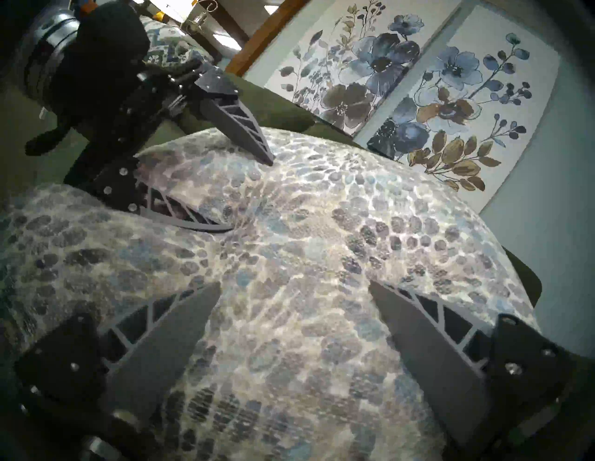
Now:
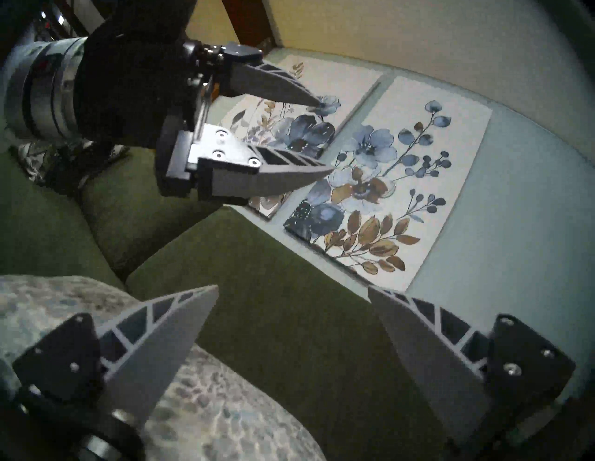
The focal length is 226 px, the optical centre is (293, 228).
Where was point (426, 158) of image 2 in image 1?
[509, 86]
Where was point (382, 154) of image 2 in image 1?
[468, 76]
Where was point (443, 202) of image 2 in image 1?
[523, 130]
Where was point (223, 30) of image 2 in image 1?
out of view
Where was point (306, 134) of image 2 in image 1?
[389, 53]
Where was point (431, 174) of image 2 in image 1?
[514, 102]
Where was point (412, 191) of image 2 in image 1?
[496, 115]
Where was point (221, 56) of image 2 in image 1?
moved
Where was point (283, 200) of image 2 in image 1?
[366, 119]
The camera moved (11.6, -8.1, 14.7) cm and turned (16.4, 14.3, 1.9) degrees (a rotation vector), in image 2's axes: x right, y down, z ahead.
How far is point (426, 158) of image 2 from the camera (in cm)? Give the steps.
Same point in image 1: (509, 86)
Lens distortion: too large to triangulate
Depth: about 104.7 cm
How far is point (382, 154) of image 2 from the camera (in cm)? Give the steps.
Same point in image 1: (468, 76)
Lens distortion: too large to triangulate
Depth: about 111.6 cm
